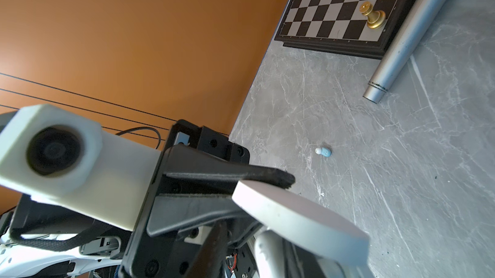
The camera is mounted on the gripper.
Q: How close are the fingertips to the white case @ (301, 220), distance-wise (centimetres)? Say it as you would aloud.
A: Four centimetres.
